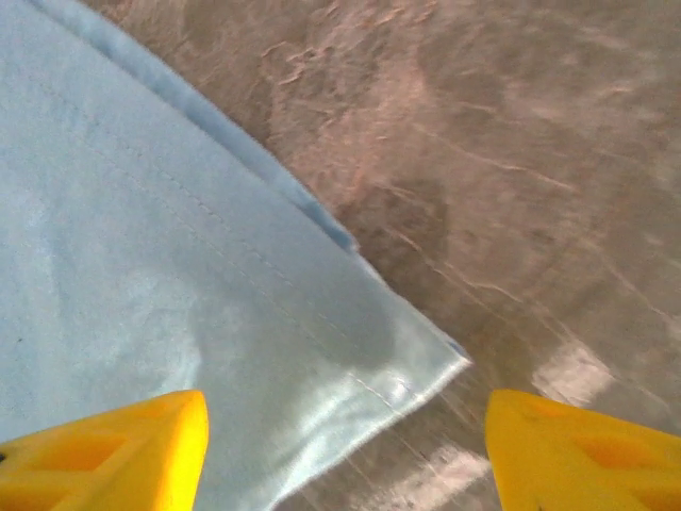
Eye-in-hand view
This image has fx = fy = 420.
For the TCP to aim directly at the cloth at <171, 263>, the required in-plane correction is 4.8 centimeters to the left and 2.0 centimeters up.
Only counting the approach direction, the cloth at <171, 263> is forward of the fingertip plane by 3.2 centimeters.
